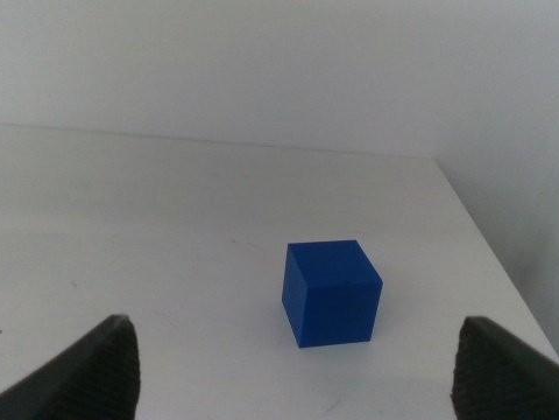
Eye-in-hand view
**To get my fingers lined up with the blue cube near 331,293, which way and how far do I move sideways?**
1.1 inches to the right

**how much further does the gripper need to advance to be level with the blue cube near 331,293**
7.5 inches

